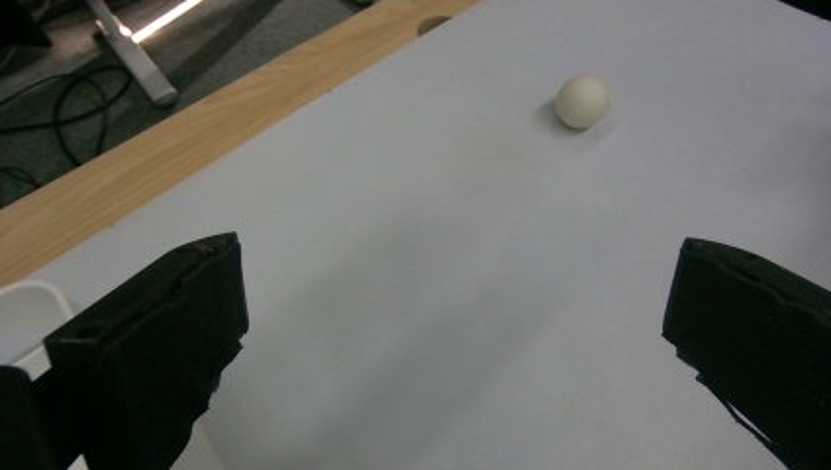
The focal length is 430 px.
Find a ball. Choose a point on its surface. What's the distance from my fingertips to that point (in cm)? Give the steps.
Where the fingertips would meet: at (451, 263), depth ≈ 11.4 cm
Ball: at (585, 100), depth ≈ 31.8 cm
Ahead = object depth - fingertip depth = 31.8 - 11.4 = 20.4 cm
Right of the fingertips ≈ 11.7 cm
Down from the fingertips ≈ -10.9 cm
Total distance = √(ahead² + right² + down²) = √(20.4² + 11.7² + (-10.9)²) = 25.9 cm
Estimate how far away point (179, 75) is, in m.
1.337
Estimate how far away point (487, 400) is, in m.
0.245
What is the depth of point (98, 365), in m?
0.054
